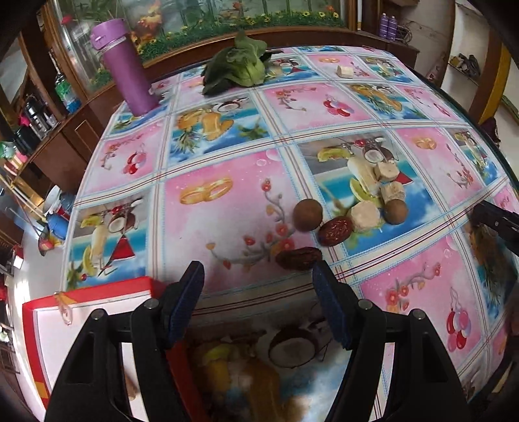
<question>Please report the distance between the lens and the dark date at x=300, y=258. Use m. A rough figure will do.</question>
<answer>approx. 0.13 m</answer>
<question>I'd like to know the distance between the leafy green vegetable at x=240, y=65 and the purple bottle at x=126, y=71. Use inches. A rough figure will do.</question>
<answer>approx. 8 in</answer>
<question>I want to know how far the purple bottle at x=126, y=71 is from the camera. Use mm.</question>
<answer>approx. 226 mm</answer>
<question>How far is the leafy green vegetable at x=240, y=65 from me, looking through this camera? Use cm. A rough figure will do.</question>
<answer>approx. 25 cm</answer>
